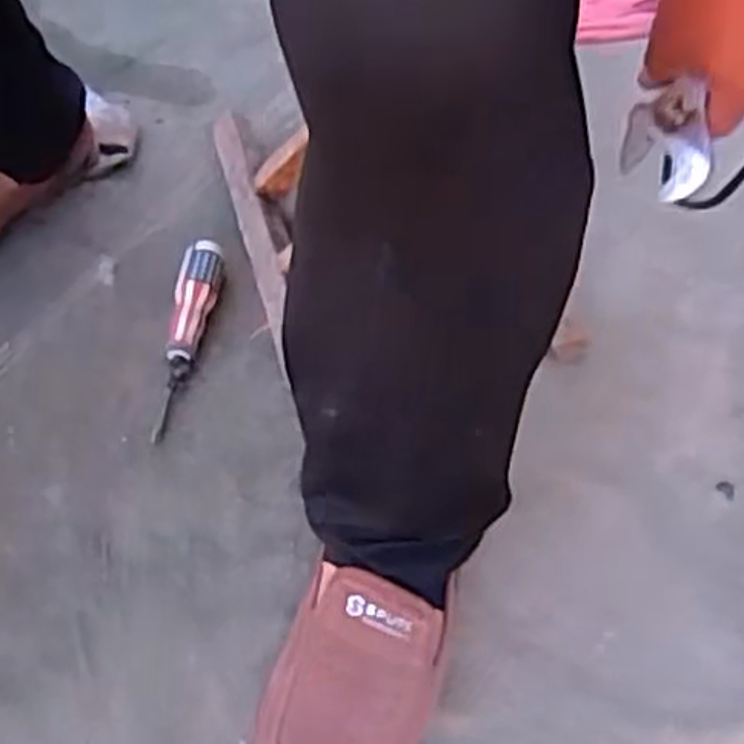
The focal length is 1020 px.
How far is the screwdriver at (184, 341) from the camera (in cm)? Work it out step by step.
Opposite edges: (212, 241), (154, 443)
Real size parallel to the image plane: about 17.0 cm
Apparent size = sqrt((212 - 154)^2 + (443 - 241)^2) = 210 px
Distance = focal length * real size / apparent size = 1020 * 17.0 / 210 = 82.6 cm
